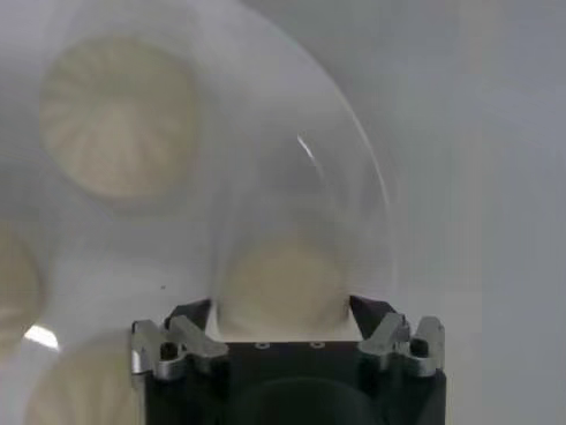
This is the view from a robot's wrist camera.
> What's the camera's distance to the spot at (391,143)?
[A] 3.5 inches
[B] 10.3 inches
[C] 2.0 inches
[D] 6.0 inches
[B]
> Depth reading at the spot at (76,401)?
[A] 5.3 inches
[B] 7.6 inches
[B]
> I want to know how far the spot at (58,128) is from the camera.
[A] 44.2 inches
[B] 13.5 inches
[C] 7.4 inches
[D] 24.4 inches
[C]
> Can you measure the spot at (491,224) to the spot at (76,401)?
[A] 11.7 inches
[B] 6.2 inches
[A]
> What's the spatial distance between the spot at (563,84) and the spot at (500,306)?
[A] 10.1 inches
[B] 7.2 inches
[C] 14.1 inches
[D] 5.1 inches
[B]
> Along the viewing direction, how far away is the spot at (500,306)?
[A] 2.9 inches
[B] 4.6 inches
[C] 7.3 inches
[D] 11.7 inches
[D]
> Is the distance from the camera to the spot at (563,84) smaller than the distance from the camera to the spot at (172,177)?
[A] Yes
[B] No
[B]
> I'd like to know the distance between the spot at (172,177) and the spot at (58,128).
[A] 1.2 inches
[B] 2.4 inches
[B]
